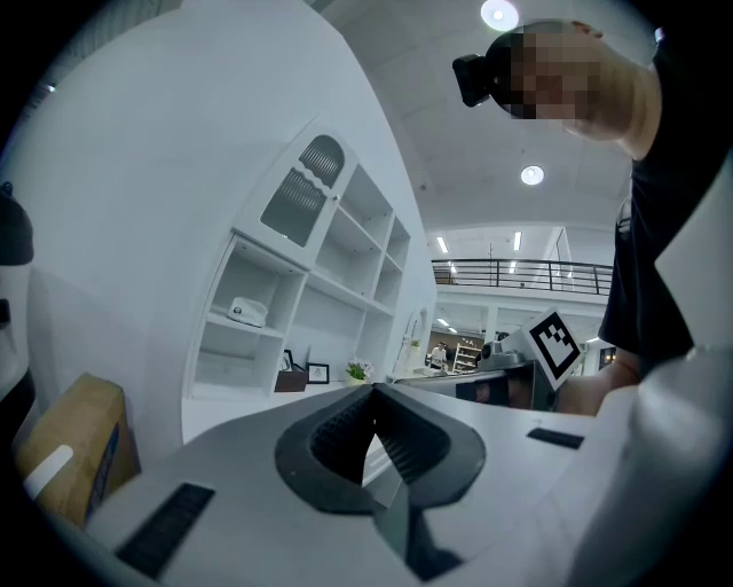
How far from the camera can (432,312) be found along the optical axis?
2559 mm

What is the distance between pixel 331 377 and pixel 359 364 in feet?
0.72

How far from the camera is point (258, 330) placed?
49.4 centimetres

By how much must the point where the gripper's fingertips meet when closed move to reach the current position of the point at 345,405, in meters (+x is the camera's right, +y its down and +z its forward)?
(-0.020, 0.004, -0.029)

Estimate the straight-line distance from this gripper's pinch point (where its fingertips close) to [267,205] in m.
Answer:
0.59

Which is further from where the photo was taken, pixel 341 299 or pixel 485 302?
pixel 485 302

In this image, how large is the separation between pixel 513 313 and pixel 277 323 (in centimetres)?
485.1

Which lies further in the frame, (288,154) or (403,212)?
(403,212)

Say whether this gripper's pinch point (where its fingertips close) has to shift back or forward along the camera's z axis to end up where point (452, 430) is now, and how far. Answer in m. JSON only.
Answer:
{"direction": "back", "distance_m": 0.057}

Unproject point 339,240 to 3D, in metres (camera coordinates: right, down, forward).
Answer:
(-0.173, -0.327, 0.990)

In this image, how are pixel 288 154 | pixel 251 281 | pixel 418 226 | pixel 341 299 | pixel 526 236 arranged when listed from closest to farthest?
pixel 288 154 < pixel 251 281 < pixel 341 299 < pixel 418 226 < pixel 526 236

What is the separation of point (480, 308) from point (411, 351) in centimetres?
322.4

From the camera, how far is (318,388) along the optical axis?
832 millimetres

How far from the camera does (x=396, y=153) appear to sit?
1588mm

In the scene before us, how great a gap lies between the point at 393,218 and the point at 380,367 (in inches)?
39.22

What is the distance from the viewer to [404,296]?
1.75 m

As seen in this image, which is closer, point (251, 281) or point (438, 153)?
point (251, 281)

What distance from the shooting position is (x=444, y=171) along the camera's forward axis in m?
3.86

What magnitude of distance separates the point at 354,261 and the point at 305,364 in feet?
2.22

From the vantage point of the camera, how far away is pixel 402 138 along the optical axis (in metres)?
3.35

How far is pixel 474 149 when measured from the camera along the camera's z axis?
3.03 meters

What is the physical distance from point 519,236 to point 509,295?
2.54m

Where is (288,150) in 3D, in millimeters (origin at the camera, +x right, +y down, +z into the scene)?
(-289, -518, 478)

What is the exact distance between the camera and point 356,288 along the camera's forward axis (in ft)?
3.30

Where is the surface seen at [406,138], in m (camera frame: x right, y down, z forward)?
(0.911, -3.859, 3.327)

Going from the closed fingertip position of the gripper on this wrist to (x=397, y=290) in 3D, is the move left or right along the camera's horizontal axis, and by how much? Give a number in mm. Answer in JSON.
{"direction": "right", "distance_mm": 194}

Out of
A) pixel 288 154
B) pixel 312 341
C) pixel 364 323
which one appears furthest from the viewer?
pixel 364 323
